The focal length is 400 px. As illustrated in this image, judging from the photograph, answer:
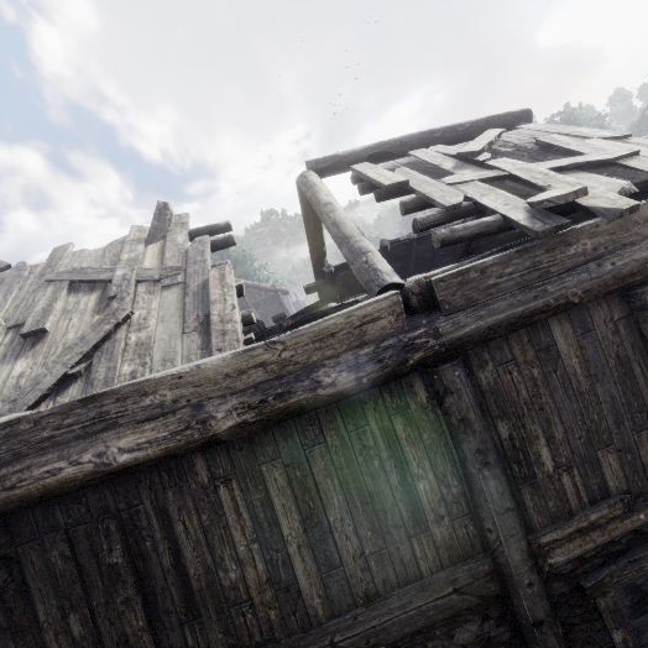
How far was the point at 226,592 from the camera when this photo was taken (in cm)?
393

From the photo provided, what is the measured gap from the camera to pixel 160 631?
3.88m

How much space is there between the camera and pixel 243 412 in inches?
154

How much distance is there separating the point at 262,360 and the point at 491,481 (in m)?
2.63

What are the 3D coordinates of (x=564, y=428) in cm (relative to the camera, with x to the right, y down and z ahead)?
(258, 112, 415)

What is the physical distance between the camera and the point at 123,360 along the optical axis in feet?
17.2

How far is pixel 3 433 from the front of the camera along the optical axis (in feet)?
12.5

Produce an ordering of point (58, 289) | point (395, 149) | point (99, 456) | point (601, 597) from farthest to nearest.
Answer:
point (395, 149), point (58, 289), point (601, 597), point (99, 456)

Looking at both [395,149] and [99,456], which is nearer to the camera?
[99,456]

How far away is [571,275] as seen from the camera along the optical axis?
13.6 ft

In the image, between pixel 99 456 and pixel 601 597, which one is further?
pixel 601 597

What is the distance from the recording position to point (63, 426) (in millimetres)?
3864

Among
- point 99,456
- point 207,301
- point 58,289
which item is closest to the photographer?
point 99,456

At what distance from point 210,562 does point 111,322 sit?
3476 mm

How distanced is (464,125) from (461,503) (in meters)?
7.86

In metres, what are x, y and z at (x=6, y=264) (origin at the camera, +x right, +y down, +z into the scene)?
(-6.15, -1.16, 7.89)

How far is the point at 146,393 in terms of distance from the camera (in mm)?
3954

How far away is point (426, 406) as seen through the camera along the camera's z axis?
4105mm

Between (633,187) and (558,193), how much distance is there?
118cm

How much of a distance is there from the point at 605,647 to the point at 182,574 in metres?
4.54

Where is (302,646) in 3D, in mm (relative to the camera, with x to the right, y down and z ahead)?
(-212, 3221, 3908)

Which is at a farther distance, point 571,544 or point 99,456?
point 571,544

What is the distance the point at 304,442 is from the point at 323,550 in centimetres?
112
